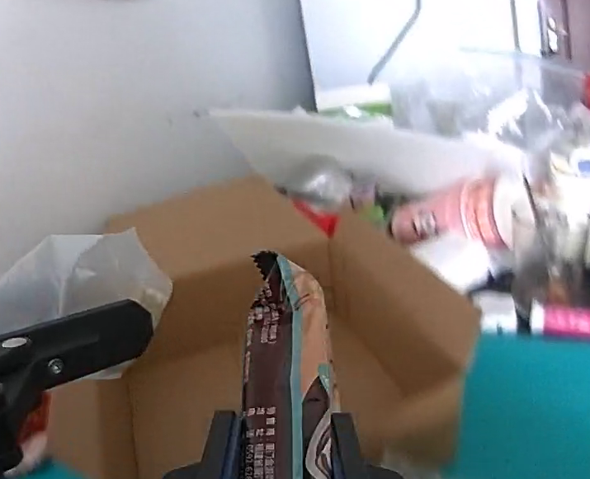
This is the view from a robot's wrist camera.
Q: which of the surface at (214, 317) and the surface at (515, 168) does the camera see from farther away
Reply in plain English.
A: I'd go with the surface at (515, 168).
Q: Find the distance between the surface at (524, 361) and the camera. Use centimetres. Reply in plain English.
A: Roughly 41.5 cm from the viewpoint.
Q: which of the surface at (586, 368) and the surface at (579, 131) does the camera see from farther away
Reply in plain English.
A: The surface at (579, 131) is the farther one.
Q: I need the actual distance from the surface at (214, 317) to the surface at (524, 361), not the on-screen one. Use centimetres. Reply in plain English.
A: Close to 29.8 cm.
